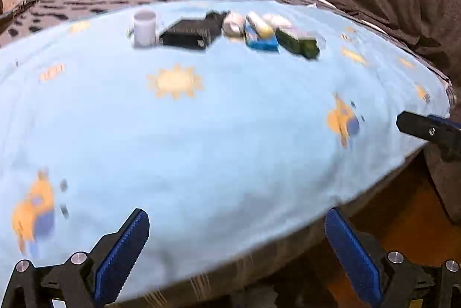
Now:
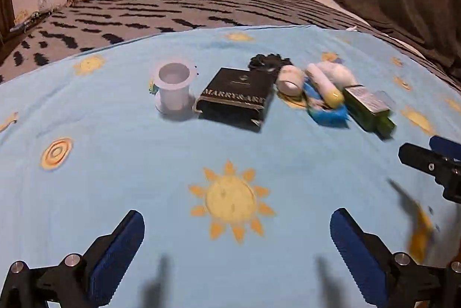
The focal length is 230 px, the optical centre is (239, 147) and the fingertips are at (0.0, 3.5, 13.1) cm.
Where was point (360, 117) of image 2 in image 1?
[288, 45]
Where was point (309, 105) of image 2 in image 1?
[247, 39]
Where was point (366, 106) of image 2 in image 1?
[292, 36]
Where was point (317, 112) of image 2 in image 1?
[252, 42]
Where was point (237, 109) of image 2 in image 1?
[187, 38]
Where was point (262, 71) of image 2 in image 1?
[213, 21]
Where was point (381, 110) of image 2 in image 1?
[307, 39]
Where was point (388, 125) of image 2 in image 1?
[313, 50]
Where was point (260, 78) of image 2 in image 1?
[210, 22]
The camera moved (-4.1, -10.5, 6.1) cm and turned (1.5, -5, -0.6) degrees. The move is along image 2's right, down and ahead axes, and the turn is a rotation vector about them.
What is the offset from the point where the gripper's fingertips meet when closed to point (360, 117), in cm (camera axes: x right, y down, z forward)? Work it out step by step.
Match in image 1: (288, 45)
Lens distortion: too large to triangulate
Depth by eye ≈ 24.2 cm
Right of the camera ≈ 14.4 cm
Down from the camera ≈ -3.5 cm
From the fingertips = (right, down, depth) - fingertips = (14.4, -3.5, 24.2) - (0.0, 3.5, 13.1) = (14.4, -7.0, 11.1) cm
Between the fingers? no
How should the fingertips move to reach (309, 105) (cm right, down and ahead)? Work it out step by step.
Match in image 1: (247, 39)
Lens distortion: too large to triangulate
Depth by eye ≈ 25.8 cm
Right of the camera ≈ 8.2 cm
Down from the camera ≈ -4.8 cm
From the fingertips = (right, down, depth) - fingertips = (8.2, -4.8, 25.8) - (0.0, 3.5, 13.1) = (8.2, -8.3, 12.7) cm
Between the fingers? no
